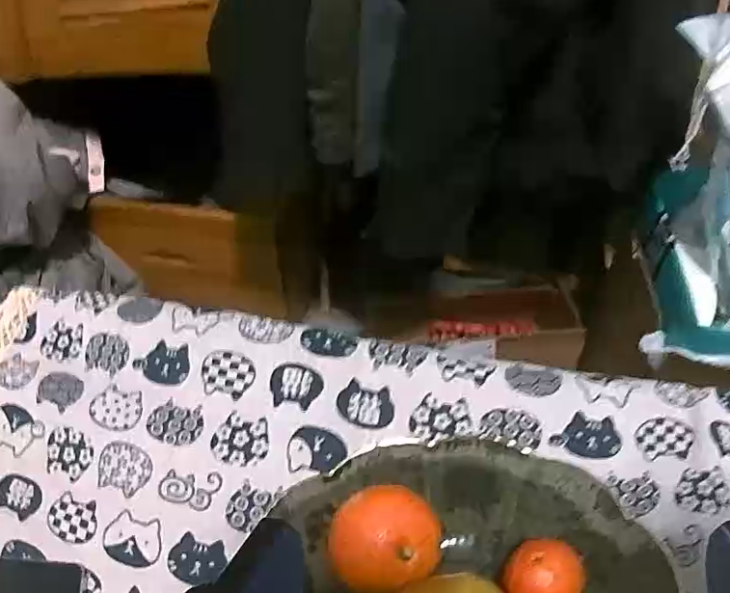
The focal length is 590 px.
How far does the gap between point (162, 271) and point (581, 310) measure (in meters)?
0.621

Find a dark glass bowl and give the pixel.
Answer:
[640, 542]

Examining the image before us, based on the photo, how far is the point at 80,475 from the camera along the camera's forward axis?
366 mm

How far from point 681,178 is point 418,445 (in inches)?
18.21

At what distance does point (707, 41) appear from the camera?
1.311ft

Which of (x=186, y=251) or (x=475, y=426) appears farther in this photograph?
(x=186, y=251)

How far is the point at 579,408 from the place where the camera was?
0.375 metres

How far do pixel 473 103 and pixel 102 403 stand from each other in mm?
379

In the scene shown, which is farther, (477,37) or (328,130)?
(328,130)

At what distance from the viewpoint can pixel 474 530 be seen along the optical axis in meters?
0.334

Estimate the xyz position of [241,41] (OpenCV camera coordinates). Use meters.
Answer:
(-0.130, -0.247, 0.534)

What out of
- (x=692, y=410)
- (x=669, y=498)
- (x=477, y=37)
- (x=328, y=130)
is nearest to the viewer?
(x=669, y=498)

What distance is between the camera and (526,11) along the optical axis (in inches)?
16.77

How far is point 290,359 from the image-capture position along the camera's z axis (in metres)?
0.409

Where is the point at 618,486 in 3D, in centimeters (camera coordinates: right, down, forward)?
(15.9, 12.1, 33.8)

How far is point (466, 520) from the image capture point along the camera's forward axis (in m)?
0.339

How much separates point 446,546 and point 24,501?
0.292m

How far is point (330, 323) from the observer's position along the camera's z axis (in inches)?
35.93
